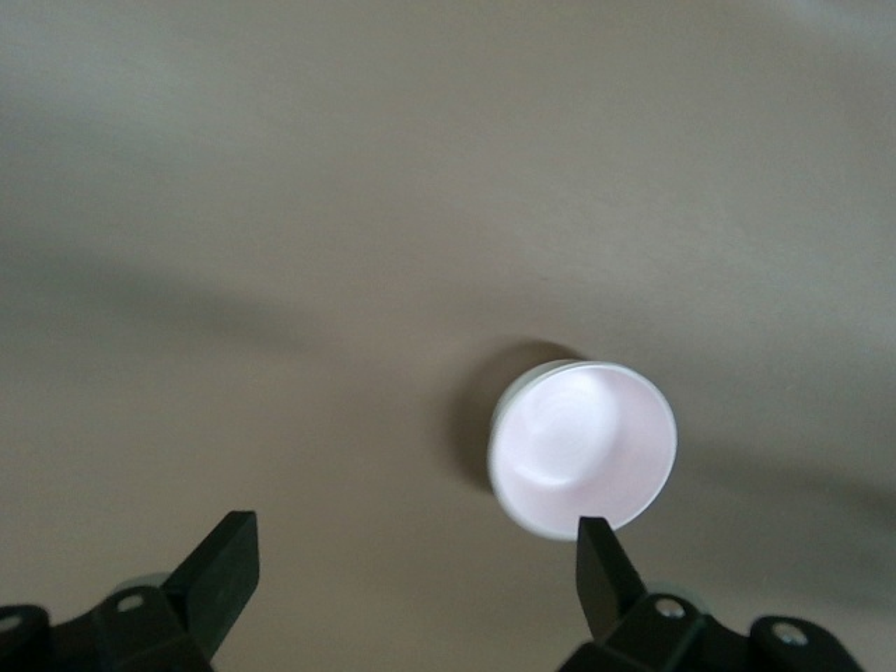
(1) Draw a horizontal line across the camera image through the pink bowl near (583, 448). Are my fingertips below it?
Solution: Yes.
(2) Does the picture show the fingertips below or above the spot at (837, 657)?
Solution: The fingertips appear above the spot at (837, 657) in the picture.
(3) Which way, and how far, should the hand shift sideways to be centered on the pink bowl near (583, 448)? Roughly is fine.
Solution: Lining my fingers up with the pink bowl near (583, 448) takes a sideways move of 0.10 meters to the right.
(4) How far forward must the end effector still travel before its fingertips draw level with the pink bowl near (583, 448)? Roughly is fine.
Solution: Along where the gripper points, the separation between its tips and the pink bowl near (583, 448) is 0.19 meters.
